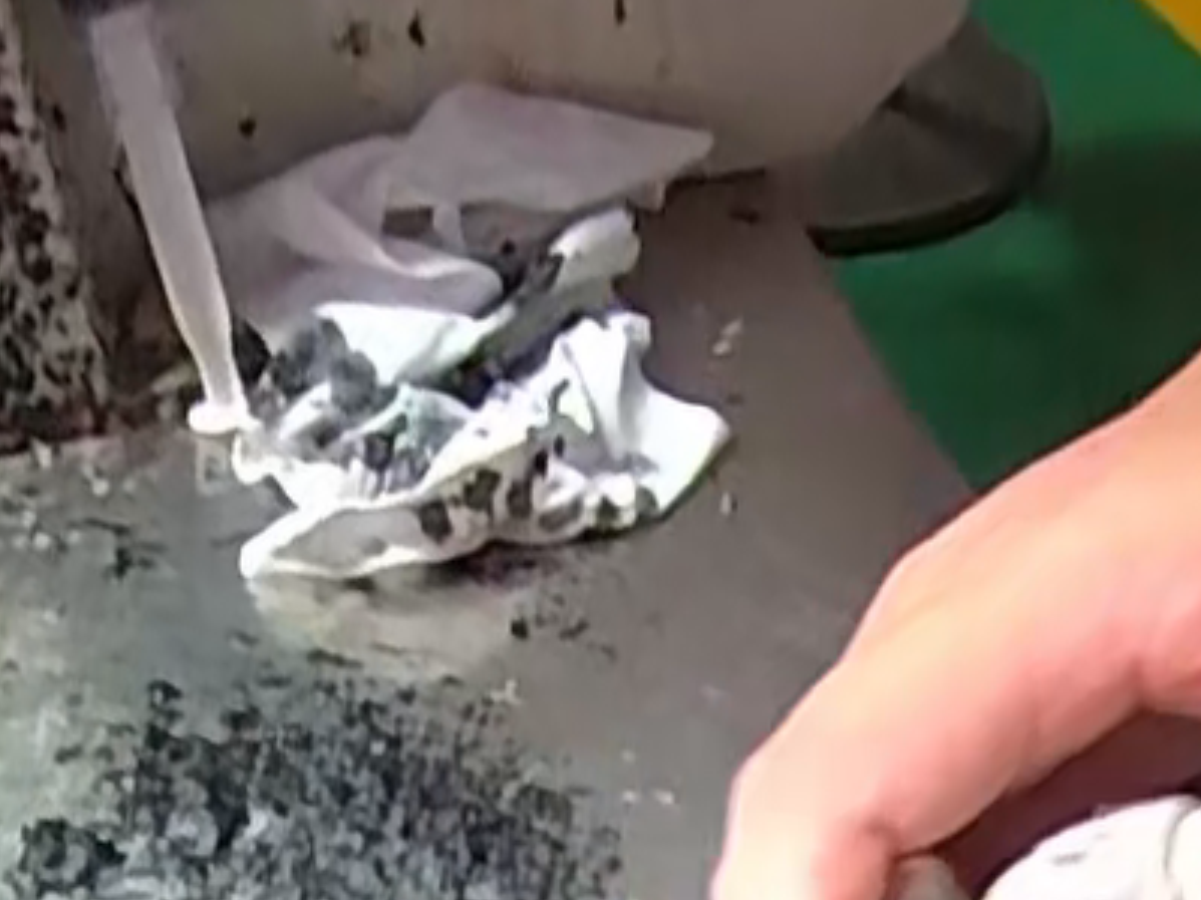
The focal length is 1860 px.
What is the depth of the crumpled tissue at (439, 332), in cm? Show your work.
Edges: (232, 436), (731, 436)
Actual span ≈ 9.5 cm
Span in the image = 731 − 232 = 499 px
Depth = focal length × actual span / span in the image = 1860 × 9.5 / 499 = 35.4 cm
